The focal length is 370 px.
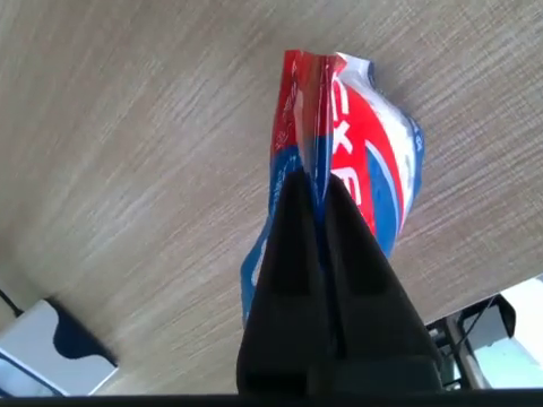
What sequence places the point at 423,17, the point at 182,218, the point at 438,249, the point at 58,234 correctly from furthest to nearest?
the point at 58,234
the point at 182,218
the point at 438,249
the point at 423,17

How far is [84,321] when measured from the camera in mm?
384

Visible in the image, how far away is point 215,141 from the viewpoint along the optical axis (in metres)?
0.25

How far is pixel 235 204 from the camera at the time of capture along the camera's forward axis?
0.26 meters

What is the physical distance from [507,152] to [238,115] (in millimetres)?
158

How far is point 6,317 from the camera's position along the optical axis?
1.408 feet

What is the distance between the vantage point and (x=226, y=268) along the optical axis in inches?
11.44

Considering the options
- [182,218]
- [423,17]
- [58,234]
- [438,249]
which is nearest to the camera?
[423,17]

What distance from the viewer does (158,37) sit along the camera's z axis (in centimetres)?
23.1

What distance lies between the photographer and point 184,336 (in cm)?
34.0

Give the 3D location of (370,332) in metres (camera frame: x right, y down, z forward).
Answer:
(0.019, 0.025, 0.069)

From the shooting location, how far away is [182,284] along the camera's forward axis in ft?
1.03

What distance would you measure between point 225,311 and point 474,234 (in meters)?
0.20

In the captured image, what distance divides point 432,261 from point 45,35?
0.31m

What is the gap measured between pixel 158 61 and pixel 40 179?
0.546ft

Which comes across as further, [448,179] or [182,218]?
[182,218]

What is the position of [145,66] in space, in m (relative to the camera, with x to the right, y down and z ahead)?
(-0.082, -0.090, 0.242)

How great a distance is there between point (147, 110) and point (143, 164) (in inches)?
1.65

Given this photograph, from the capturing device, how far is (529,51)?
0.18 meters

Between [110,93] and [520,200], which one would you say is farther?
[110,93]

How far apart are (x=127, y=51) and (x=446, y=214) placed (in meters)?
0.23

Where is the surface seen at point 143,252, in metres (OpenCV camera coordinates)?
(-0.108, 0.042, 0.314)

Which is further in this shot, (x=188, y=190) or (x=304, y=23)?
(x=188, y=190)
